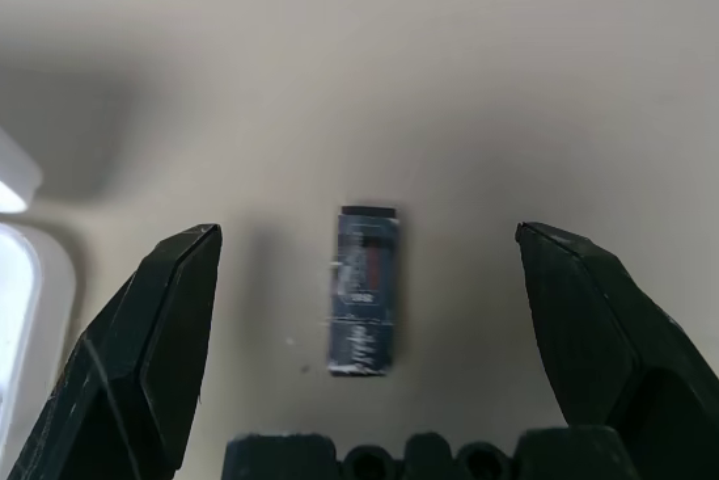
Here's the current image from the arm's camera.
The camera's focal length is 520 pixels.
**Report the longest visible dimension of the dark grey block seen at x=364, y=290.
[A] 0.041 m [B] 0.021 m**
A

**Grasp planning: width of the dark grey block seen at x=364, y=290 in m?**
0.017 m

